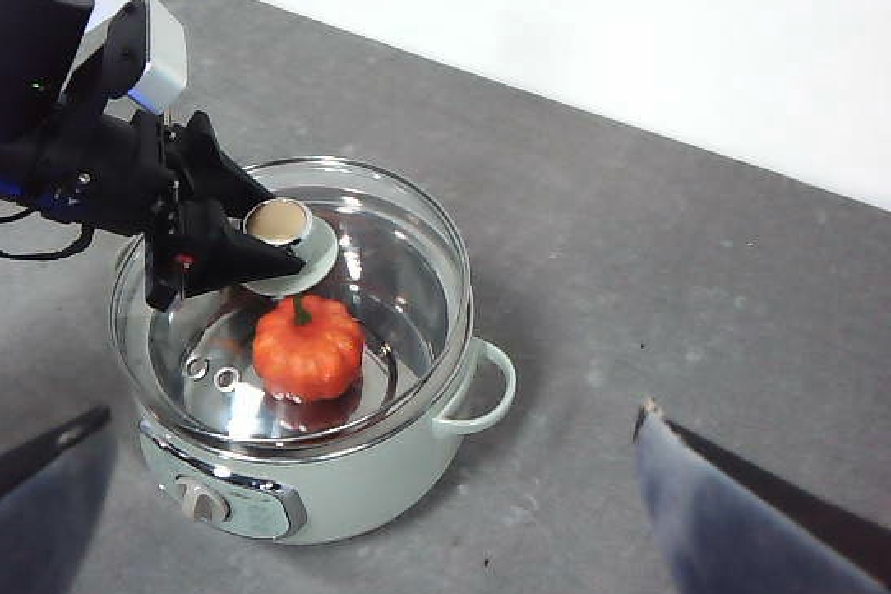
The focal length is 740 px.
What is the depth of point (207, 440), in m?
0.44
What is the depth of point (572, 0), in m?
0.79
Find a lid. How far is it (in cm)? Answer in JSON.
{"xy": [400, 278], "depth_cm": 56.8}
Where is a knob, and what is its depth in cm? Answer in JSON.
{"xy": [203, 504], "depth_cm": 46.2}
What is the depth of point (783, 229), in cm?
73.1
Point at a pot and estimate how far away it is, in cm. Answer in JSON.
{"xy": [257, 466], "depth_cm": 43.2}
